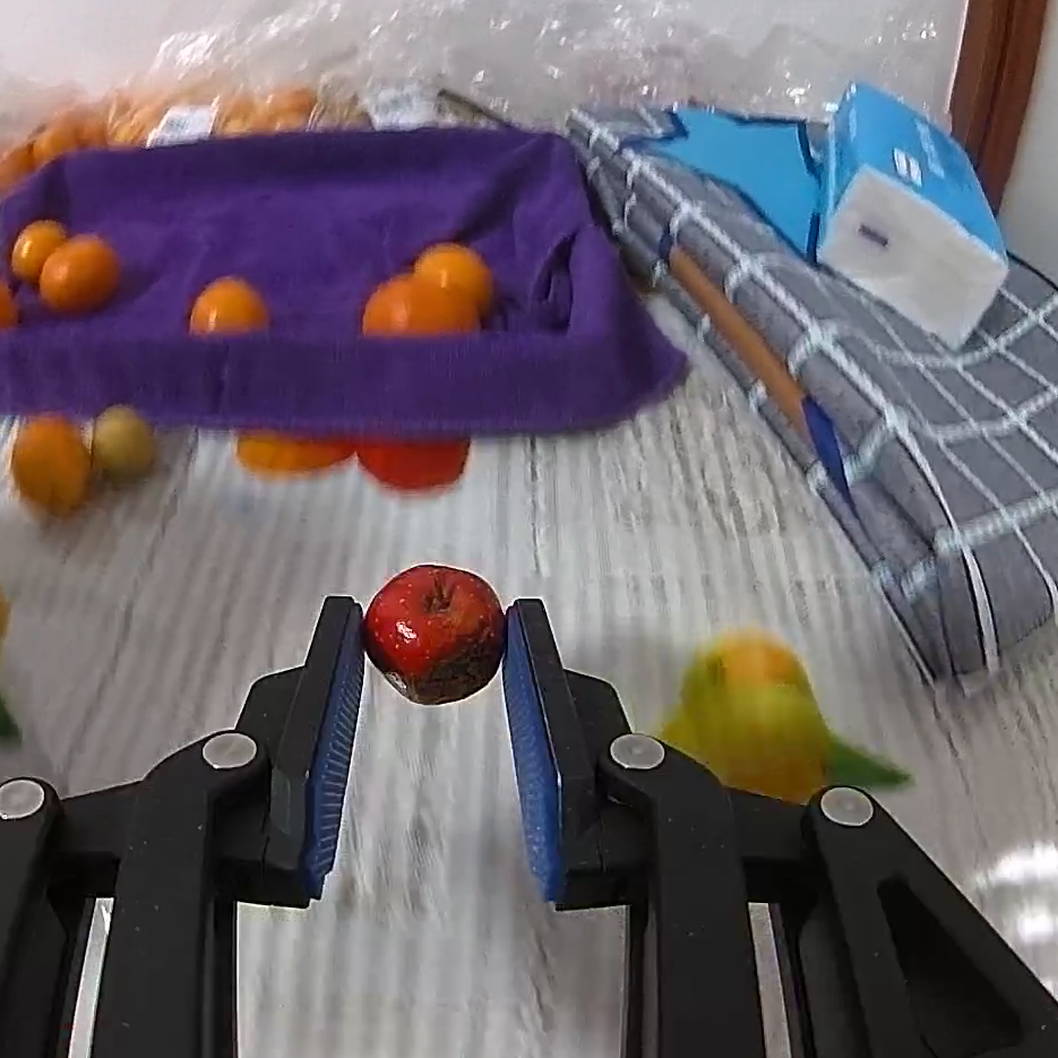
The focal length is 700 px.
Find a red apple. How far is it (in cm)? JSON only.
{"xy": [433, 635], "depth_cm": 10.4}
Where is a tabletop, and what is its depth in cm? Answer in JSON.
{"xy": [702, 533], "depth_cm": 20.9}
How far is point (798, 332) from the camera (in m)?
0.213
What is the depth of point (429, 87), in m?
0.413
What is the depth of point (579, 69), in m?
0.424
